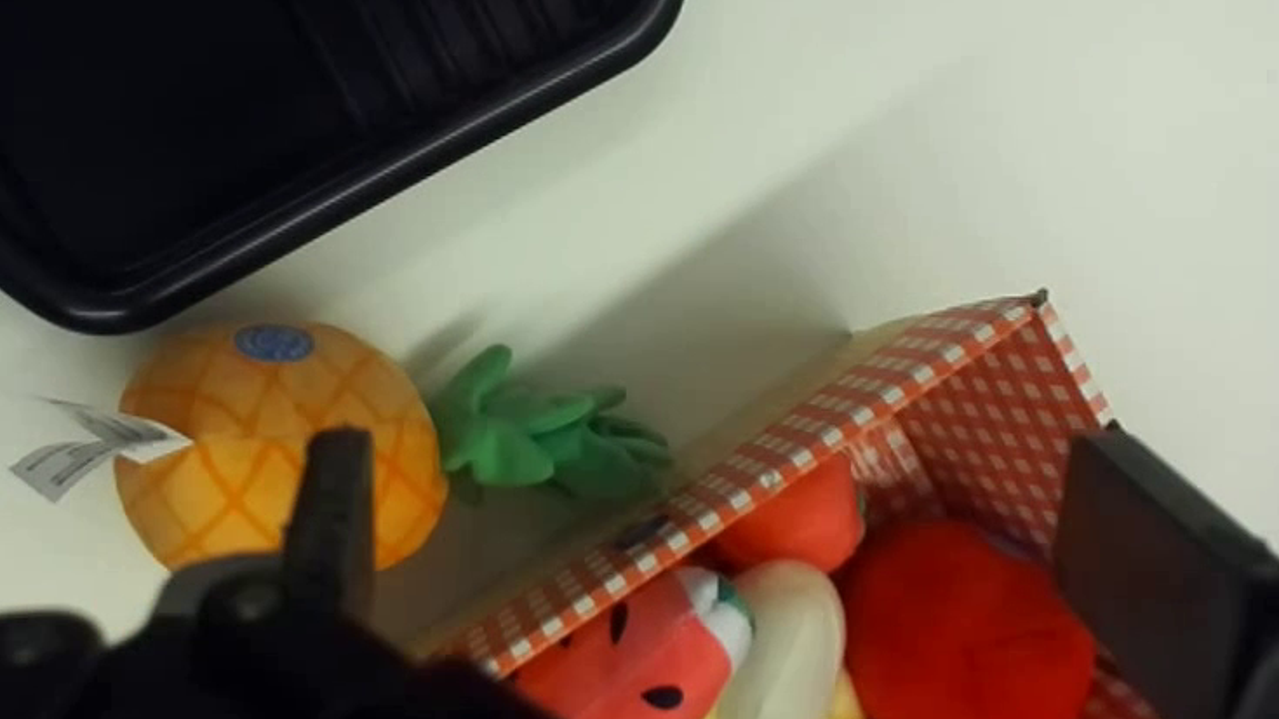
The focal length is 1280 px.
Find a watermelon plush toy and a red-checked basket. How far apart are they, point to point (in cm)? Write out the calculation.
Watermelon plush toy: at (634, 674), depth ≈ 34.9 cm
Red-checked basket: at (966, 356), depth ≈ 36.1 cm
Offset across the image ≈ 12.9 cm
Depth offset = 36.1 - 34.9 = 1.2 cm
Total distance = √(offset across the image² + depth offset²) = √(12.9² + 1.2²) = 13.0 cm
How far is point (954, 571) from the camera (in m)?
0.41
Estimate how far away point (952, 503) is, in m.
0.46
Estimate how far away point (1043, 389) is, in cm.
38.2
